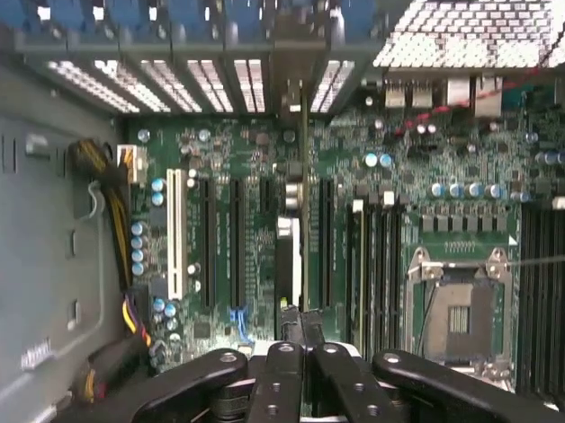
Looking through the camera, the spot at <514, 123> is about 24.9 cm away.
The spot at <204, 238> lies at a distance from the spot at <336, 27> of about 15.9 cm.
Measured from the camera, the spot at <336, 27> is 13.6 cm away.
The z-distance from the camera to the spot at <44, 33> is 13.4 cm.
From the viewpoint of this photo, the spot at <210, 39> is 13.6 cm away.
